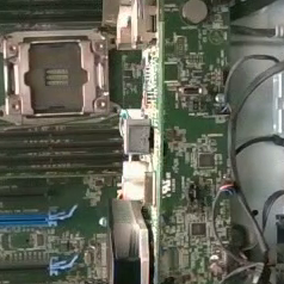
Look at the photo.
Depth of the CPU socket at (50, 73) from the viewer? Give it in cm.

37.8 centimeters

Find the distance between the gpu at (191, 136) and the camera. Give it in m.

0.395 meters

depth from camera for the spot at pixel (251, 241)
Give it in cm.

40.7 centimeters

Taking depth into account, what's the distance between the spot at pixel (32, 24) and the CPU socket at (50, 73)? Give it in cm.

4.2 centimeters

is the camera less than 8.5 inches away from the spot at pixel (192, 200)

No

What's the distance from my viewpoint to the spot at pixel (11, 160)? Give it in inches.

14.9 inches

